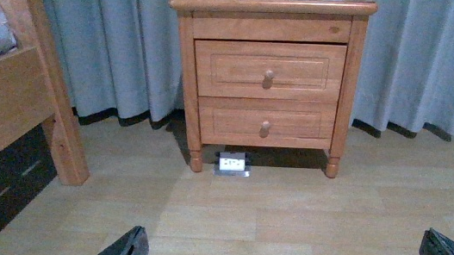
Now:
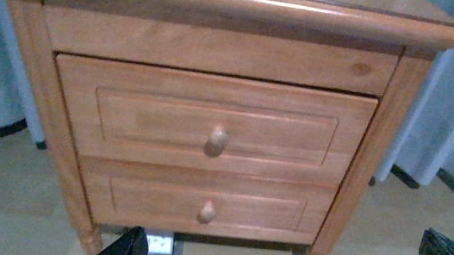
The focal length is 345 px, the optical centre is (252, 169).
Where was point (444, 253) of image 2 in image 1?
on the gripper
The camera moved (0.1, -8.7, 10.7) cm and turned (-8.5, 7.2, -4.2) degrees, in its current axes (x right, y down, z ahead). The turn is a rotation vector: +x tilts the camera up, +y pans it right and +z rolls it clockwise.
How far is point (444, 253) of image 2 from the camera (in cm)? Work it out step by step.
Match in image 1: it moves with the camera, so can't triangulate
Depth by eye ≈ 9.1 cm
